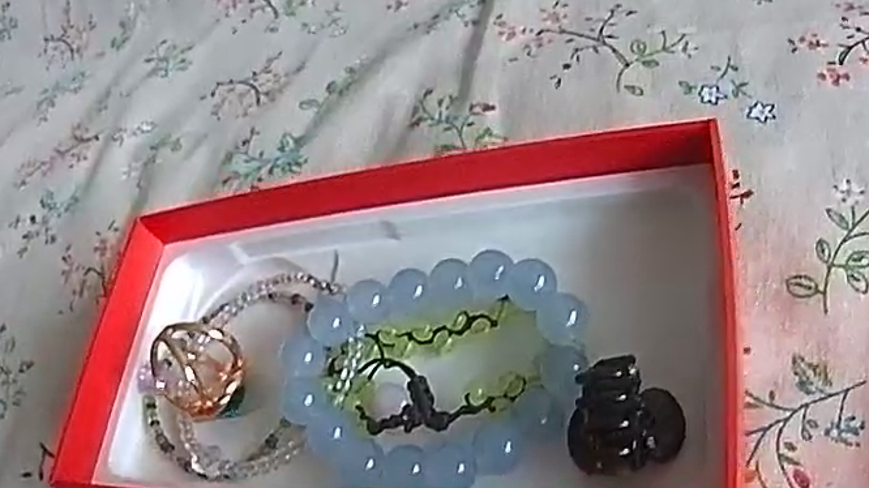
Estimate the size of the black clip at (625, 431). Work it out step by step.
Actual size ≈ 2.3 cm
Edge pixels: (613, 358), (633, 471)
Size in pixels = sqrt((633 - 613)^2 + (471 - 358)^2) = 115 px
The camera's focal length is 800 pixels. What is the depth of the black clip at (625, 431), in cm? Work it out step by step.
Depth = focal length * actual size / size in pixels = 800 * 2.3 / 115 = 16.0 cm
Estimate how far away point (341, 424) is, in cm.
18.8
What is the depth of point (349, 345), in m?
0.202
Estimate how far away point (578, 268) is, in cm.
18.6
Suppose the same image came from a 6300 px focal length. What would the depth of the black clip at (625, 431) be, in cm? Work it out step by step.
Depth = focal length * actual size / size in pixels = 6300 * 2.3 / 115 = 126.0 cm
